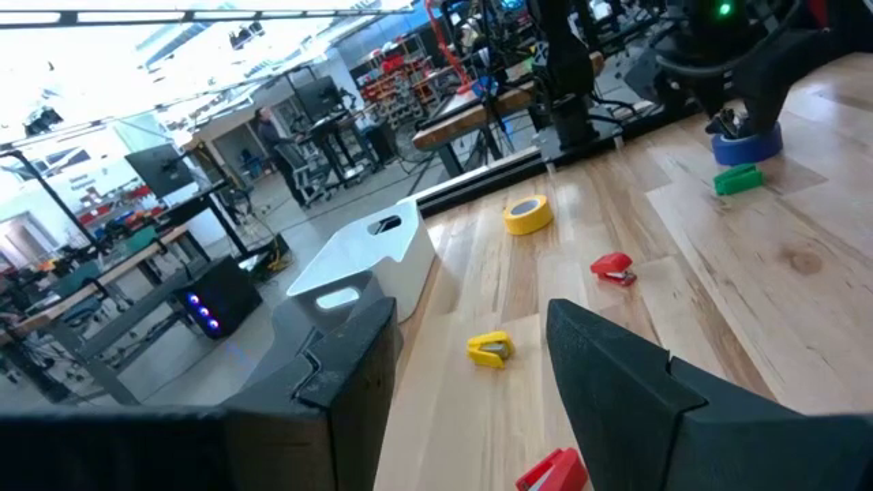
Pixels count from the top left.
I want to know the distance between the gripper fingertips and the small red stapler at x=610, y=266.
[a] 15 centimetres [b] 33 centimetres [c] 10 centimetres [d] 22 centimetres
b
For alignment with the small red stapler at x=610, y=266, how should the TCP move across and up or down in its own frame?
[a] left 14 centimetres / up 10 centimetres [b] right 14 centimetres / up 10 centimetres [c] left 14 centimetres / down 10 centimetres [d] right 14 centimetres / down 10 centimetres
d
